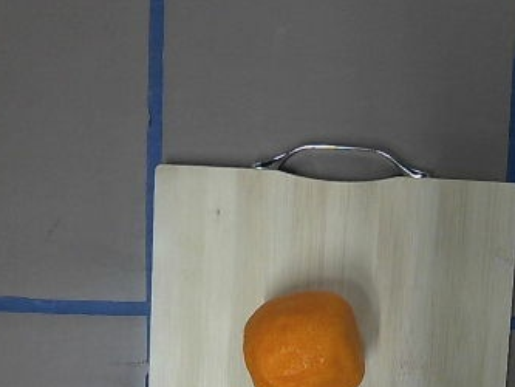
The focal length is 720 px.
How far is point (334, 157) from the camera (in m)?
0.48
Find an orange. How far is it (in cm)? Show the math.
Location: (303, 355)
Opposite edges: (247, 365), (359, 337)
Span in the image = sqrt((359 - 247)^2 + (365 - 337)^2) = 115 px
True span: about 7.0 cm
Depth = focal length * true span / span in the image = 720 * 7.0 / 115 = 43.8 cm
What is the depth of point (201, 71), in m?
0.48
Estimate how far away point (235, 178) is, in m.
0.47
